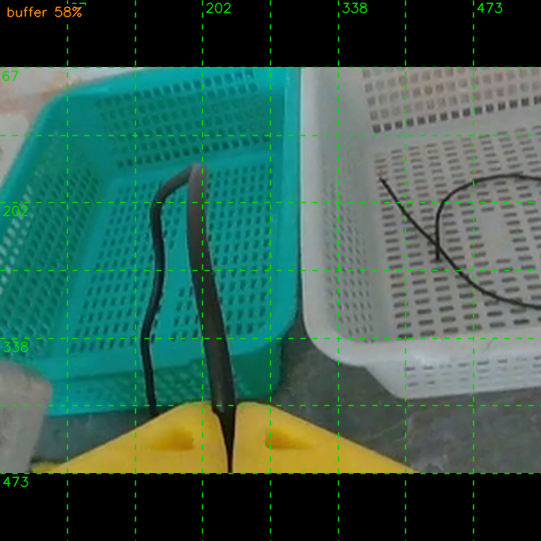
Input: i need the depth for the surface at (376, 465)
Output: Approximately 7.8 cm.
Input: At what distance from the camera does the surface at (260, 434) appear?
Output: Somewhere near 8.5 cm.
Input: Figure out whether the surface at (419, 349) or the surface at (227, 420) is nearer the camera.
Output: The surface at (227, 420), by the look of it.
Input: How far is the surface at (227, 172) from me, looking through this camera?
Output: I'd estimate 69.1 cm.
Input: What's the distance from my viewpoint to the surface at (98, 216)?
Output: Somewhere near 68.9 cm.
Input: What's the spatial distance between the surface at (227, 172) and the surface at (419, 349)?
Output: Around 36.2 cm.
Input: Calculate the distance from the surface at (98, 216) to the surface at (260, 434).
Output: Best guess: 63.3 cm.
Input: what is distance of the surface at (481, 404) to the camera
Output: About 46.9 cm.
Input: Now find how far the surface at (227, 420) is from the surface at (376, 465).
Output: About 2.0 cm, straight-line.
